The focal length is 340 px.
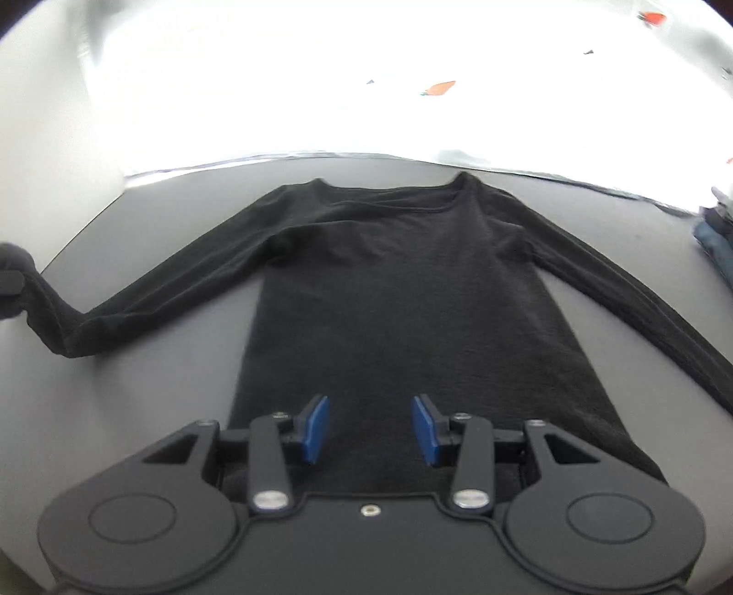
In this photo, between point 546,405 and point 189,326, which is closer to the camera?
point 546,405

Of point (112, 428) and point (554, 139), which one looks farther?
point (554, 139)

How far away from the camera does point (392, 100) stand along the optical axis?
20.25 inches

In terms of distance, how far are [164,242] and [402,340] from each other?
1.259 feet

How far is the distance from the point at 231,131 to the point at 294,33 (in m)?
0.239

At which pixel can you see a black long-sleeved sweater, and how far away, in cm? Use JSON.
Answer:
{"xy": [412, 293], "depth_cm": 35.0}

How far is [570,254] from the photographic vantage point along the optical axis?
1.337 ft

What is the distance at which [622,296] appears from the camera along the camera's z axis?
1.148 feet

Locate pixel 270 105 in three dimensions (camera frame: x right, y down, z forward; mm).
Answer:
(-195, -390, 534)

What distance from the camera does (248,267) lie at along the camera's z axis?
1.222 ft

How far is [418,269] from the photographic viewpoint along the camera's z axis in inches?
14.91

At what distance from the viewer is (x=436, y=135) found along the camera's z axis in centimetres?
55.9

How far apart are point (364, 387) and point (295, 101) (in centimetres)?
53.4

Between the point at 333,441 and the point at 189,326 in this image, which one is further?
the point at 189,326

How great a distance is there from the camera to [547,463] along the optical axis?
0.066 metres

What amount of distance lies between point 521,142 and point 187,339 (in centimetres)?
62.3

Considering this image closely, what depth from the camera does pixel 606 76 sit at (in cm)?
39.6

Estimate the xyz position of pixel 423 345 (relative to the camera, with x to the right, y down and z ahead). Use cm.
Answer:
(4.3, 2.8, 30.1)
